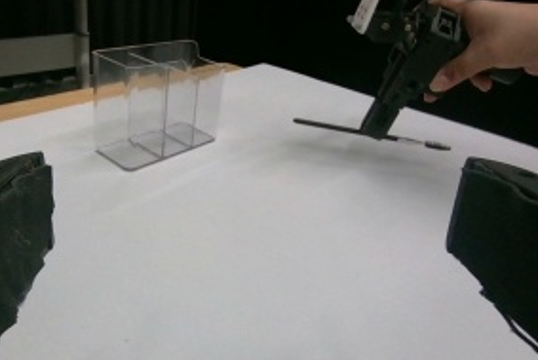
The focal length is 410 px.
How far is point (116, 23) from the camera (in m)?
2.49
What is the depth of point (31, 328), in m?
0.23
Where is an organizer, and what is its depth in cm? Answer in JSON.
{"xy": [156, 82], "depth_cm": 37.4}
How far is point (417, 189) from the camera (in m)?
0.42
